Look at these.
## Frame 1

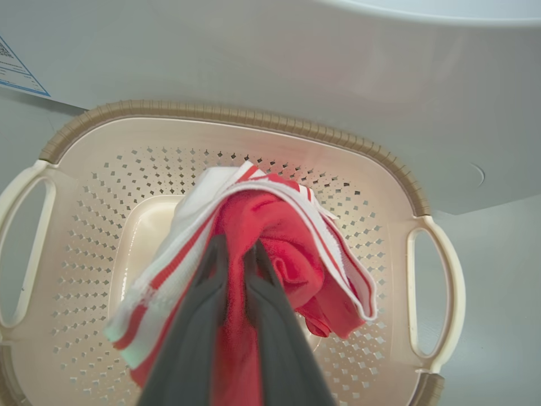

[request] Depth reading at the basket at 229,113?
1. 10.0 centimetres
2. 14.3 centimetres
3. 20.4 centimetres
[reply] 3
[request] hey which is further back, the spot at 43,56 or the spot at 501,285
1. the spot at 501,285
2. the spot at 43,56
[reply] 1
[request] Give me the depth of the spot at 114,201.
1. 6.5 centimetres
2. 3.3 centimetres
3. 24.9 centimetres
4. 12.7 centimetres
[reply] 3
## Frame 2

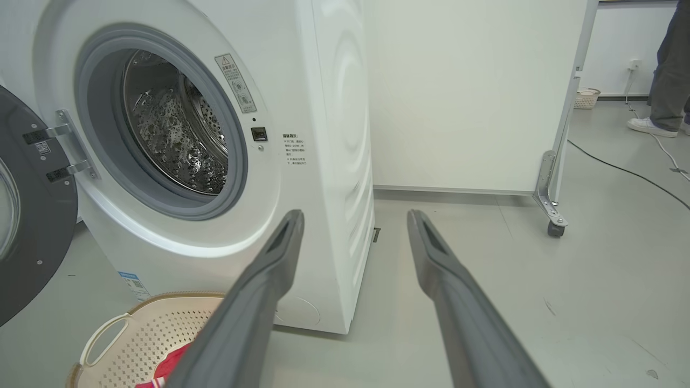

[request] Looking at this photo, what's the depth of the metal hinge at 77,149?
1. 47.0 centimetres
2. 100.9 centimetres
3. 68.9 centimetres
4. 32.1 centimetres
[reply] 1
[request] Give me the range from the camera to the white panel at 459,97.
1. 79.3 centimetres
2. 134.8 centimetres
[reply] 1
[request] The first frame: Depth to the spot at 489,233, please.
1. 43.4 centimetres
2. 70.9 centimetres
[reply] 1
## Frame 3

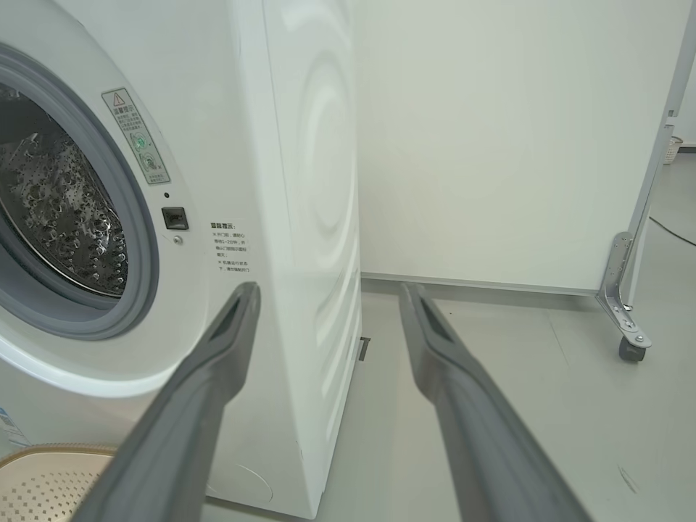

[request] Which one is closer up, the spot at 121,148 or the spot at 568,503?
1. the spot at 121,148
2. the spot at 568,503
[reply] 2
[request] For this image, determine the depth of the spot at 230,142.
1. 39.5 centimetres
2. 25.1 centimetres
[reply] 2
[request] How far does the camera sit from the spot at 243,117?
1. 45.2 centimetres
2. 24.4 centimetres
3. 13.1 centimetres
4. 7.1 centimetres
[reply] 2
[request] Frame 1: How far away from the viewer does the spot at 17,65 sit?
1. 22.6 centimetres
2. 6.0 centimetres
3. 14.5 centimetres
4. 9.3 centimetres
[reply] 1
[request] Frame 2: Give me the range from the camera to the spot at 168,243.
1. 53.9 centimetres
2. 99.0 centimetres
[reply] 1
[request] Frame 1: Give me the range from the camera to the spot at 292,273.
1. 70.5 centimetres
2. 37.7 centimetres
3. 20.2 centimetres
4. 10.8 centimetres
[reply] 4
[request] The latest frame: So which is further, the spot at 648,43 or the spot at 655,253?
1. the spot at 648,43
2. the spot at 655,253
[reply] 2
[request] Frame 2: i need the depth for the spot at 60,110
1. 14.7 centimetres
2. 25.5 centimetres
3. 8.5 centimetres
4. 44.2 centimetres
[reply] 4
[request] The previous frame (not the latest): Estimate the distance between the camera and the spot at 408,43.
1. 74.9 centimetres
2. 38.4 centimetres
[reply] 1
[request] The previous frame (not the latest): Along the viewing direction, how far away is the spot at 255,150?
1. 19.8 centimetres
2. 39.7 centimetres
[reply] 2
